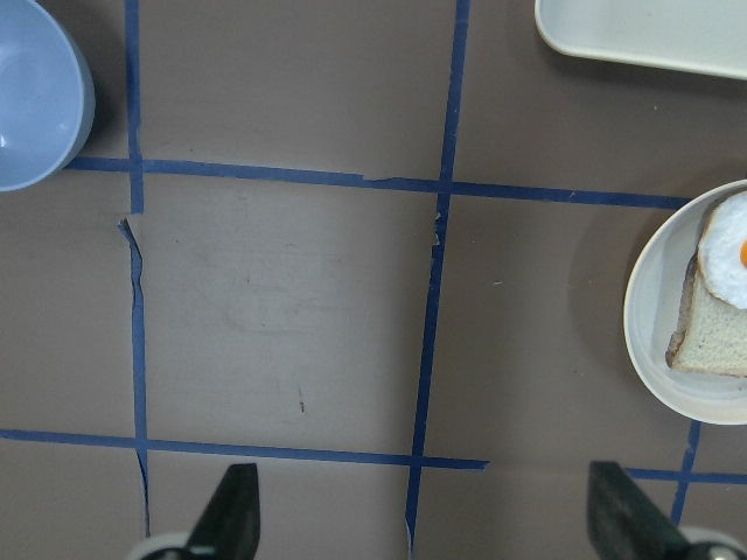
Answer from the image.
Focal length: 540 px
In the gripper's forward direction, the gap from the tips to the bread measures 271mm.
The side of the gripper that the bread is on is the right.
